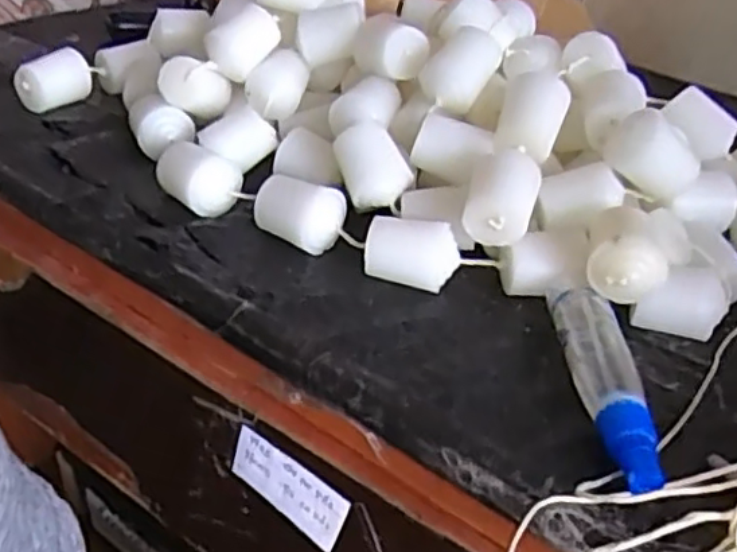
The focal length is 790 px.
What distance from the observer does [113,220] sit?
0.448m

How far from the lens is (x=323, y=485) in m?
0.377

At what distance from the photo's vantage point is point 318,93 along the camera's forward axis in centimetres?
57.5

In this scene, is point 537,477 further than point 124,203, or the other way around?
point 124,203

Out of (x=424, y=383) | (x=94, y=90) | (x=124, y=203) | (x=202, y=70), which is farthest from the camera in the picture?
(x=94, y=90)

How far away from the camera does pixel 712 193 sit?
0.470 metres

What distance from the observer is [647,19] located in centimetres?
86.3

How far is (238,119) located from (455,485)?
272 millimetres

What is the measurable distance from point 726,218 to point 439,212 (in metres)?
0.179

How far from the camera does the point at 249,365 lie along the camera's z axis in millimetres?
406

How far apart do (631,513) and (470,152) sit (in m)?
0.223

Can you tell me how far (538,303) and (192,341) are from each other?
0.190m

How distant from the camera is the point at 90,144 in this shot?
1.715 feet

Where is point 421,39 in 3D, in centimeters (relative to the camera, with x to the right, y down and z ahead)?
(3.4, -15.0, 49.7)

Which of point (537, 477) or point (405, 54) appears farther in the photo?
point (405, 54)

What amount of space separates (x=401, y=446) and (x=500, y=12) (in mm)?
294

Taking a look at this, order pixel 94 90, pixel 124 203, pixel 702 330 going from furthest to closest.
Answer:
pixel 94 90 > pixel 124 203 > pixel 702 330

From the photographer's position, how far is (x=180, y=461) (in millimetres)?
441

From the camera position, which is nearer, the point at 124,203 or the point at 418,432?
the point at 418,432

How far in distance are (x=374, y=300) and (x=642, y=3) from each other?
616mm

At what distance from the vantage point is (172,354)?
0.422 m

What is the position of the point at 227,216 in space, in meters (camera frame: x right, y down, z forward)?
(-0.083, -0.035, 0.462)

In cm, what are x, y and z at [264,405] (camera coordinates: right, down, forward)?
(-5.3, 6.5, 39.9)
